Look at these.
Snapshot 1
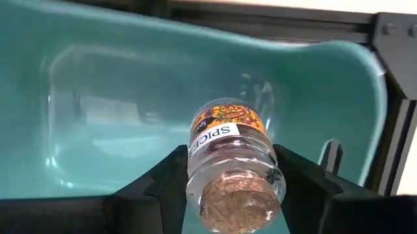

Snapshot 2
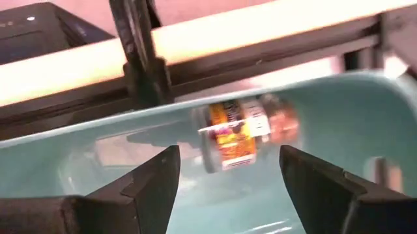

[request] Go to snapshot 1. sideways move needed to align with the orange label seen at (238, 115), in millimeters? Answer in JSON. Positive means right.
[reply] {"right_mm": 1}
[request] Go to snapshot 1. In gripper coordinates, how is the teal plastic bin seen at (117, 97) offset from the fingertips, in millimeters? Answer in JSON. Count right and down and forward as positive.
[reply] {"right_mm": -83, "down_mm": -14, "forward_mm": 59}
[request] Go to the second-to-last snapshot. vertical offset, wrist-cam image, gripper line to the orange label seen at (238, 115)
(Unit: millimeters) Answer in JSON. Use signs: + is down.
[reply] {"down_mm": -23}
